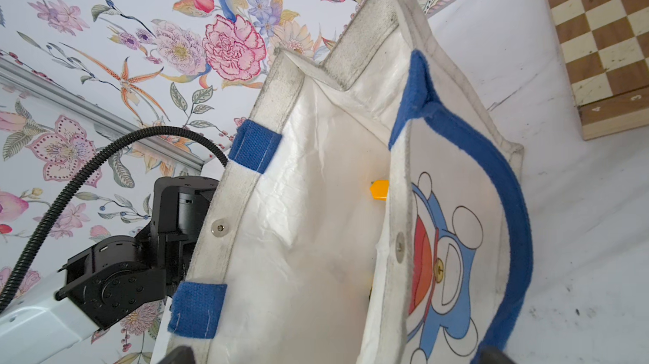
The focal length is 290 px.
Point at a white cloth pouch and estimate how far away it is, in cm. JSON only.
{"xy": [345, 296], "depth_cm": 32.7}
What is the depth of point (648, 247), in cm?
23.5
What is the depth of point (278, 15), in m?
0.56
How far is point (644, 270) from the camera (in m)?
0.23
